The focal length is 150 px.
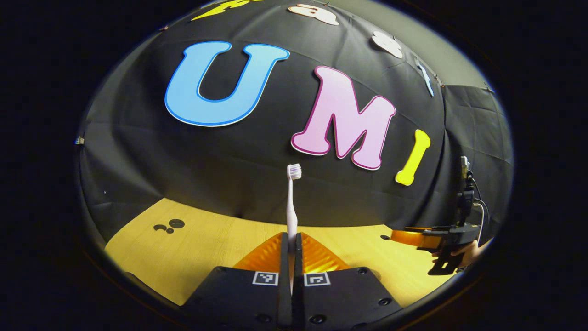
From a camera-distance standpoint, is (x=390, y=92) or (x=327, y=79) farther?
(x=390, y=92)

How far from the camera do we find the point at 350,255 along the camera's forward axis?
384 mm

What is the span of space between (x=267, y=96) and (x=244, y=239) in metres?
0.45

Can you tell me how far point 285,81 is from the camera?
324 mm

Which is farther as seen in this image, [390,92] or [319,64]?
[390,92]

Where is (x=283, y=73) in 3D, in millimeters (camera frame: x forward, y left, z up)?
(314, 28, 287)

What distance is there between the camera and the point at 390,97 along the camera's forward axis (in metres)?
0.41

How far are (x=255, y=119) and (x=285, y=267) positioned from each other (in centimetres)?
35.5

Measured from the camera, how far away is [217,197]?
41.6 centimetres

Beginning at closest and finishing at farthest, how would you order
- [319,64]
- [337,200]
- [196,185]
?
[319,64] → [196,185] → [337,200]

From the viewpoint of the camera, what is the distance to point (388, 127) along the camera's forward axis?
43.8cm

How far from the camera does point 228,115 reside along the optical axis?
1.050 feet

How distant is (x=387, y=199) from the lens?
0.57 metres

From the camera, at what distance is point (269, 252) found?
9.7 centimetres

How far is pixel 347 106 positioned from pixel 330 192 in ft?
1.04

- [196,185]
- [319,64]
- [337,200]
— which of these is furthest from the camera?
[337,200]

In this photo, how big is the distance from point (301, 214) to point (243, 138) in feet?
1.13

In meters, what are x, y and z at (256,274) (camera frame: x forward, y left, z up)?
(0.061, 0.021, -0.067)

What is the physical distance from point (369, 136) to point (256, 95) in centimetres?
36.9

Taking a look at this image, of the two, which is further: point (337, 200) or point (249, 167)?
point (337, 200)

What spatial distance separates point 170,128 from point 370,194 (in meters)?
0.74

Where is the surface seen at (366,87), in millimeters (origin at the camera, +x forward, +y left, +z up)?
(375, -241, 307)

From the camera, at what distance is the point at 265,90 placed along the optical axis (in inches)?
12.59
